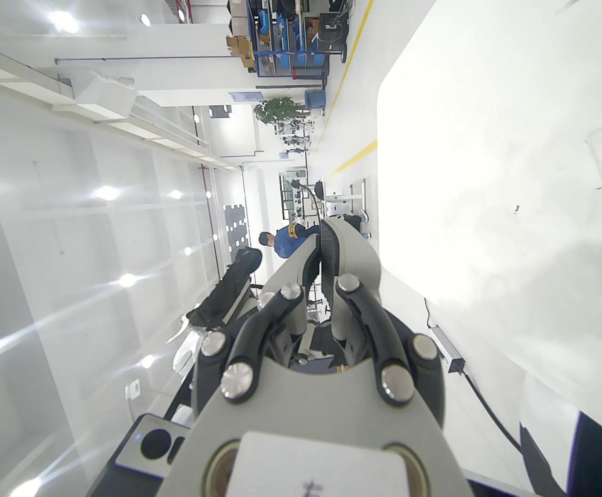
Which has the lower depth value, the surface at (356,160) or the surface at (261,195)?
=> surface at (356,160)
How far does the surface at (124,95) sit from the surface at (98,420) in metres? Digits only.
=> 6.24
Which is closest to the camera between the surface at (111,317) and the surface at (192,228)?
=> surface at (111,317)
